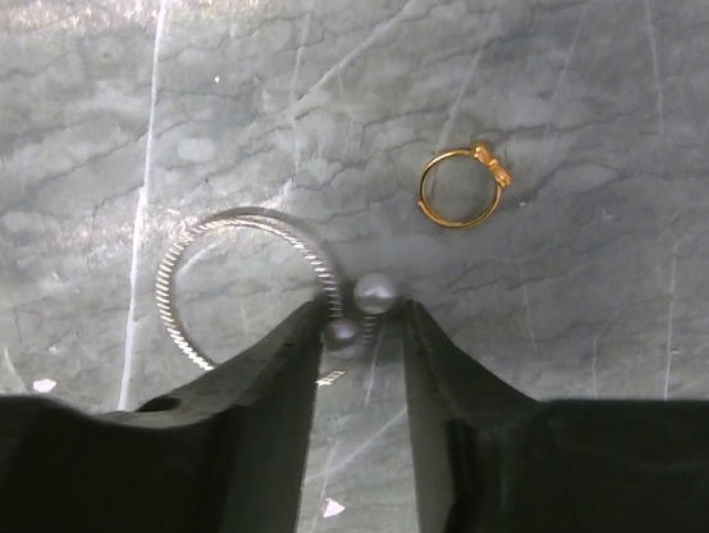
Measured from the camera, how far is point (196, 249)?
14.6 cm

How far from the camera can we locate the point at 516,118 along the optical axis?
126mm

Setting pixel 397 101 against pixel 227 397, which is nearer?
pixel 227 397

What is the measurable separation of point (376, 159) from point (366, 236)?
0.022 meters

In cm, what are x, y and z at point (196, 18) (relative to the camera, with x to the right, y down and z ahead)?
(-3.8, -6.0, 12.1)

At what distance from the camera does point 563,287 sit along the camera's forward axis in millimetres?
145

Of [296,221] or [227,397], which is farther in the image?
[296,221]

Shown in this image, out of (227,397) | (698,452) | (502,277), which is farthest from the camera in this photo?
(502,277)

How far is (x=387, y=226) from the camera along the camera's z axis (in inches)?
5.51

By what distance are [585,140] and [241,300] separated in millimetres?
106

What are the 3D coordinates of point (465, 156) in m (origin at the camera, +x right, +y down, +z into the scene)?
(0.029, -0.029, 0.131)

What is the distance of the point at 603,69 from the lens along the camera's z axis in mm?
120

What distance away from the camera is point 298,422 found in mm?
109

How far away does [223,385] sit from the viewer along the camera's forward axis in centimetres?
8.7

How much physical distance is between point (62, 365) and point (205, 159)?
87mm

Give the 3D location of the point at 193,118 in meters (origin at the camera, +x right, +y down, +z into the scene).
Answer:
(-0.042, -0.038, 0.131)

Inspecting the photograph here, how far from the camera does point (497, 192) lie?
0.131 m

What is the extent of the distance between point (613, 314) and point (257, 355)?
0.107 metres

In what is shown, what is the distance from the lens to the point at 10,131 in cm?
13.6

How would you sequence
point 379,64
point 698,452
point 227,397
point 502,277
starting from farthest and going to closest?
point 502,277 → point 379,64 → point 227,397 → point 698,452

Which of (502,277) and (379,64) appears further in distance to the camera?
(502,277)

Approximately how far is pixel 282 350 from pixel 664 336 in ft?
0.389
